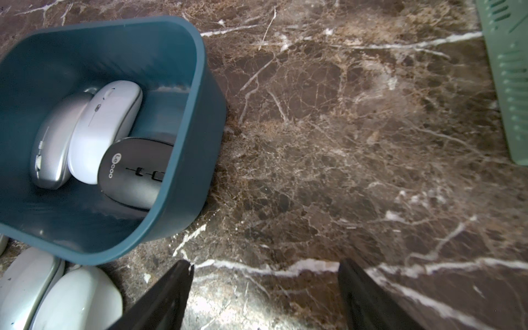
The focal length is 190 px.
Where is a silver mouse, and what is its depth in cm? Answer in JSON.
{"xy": [48, 162], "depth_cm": 19.4}
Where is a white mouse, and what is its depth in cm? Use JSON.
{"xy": [105, 121], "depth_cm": 18.8}
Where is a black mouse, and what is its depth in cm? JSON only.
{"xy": [134, 162], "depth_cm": 15.2}
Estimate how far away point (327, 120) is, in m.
0.159
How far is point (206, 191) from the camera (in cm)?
15.6
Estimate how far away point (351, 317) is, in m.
0.084
